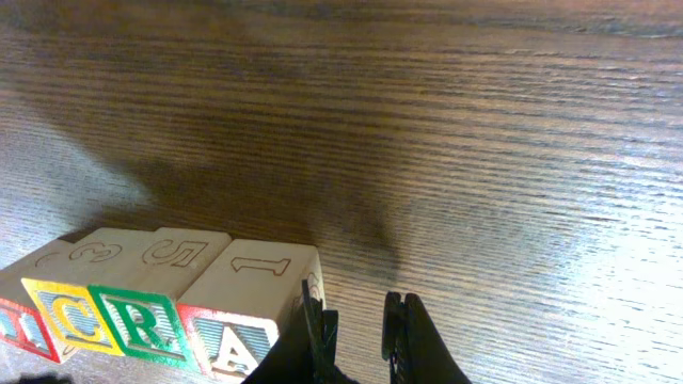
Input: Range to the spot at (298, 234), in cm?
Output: 10.8 centimeters.
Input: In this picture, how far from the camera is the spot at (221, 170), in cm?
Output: 10.6 centimeters.
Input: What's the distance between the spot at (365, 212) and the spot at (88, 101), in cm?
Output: 9.4 centimeters.
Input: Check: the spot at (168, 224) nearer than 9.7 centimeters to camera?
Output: No.
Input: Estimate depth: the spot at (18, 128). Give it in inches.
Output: 4.8 inches.
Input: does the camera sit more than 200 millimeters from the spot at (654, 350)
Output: No.
